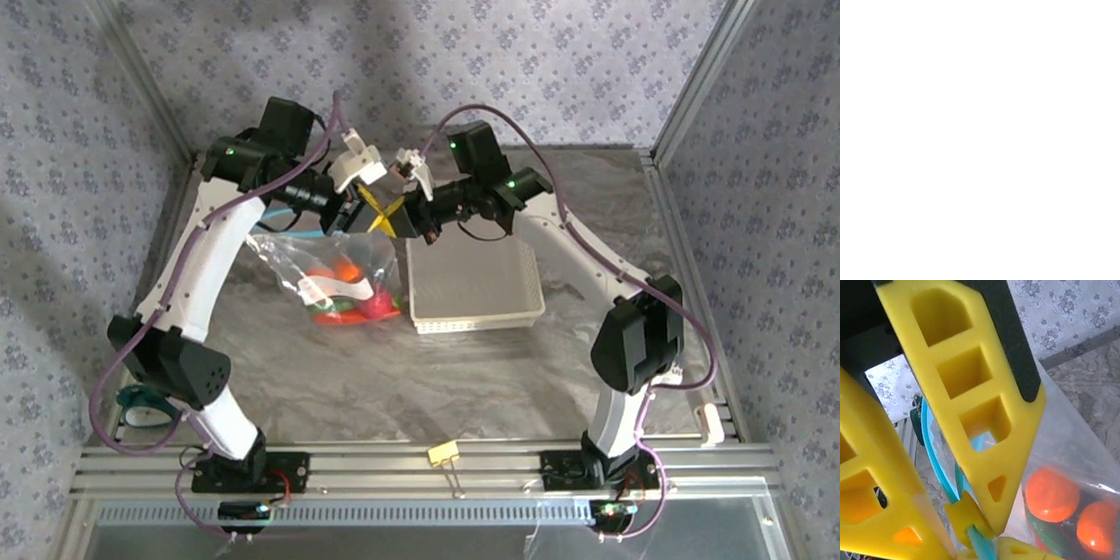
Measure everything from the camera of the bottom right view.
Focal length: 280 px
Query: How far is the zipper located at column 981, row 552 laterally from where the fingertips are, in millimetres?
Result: 4 left
